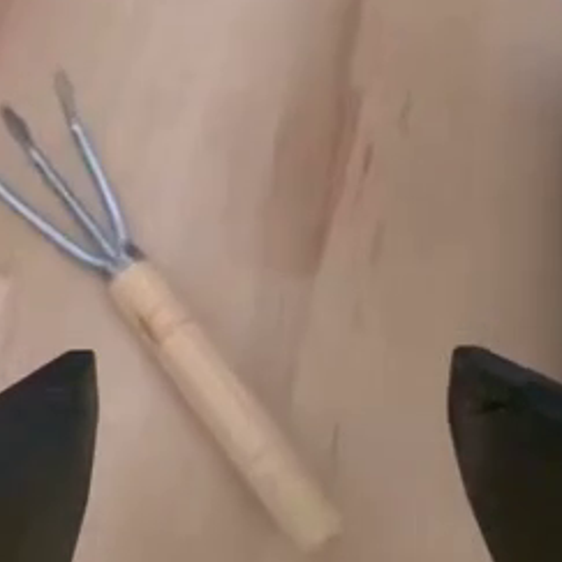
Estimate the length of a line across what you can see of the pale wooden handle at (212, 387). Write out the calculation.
Physical size ≈ 9.3 cm
Edges: (125, 269), (326, 540)
Size in pixels = √((326 - 125)² + (540 - 269)²) = 337 px
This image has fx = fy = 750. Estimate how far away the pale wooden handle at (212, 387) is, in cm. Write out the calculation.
Depth = focal length · physical size / size in pixels = 750 · 9.3 / 337 = 20.7 cm
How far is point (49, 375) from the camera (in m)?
0.09
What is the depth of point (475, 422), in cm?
9.7
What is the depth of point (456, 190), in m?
0.24
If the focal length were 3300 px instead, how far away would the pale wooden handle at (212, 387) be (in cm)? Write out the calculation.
Depth = focal length · physical size / size in pixels = 3300 · 9.3 / 337 = 91.1 cm
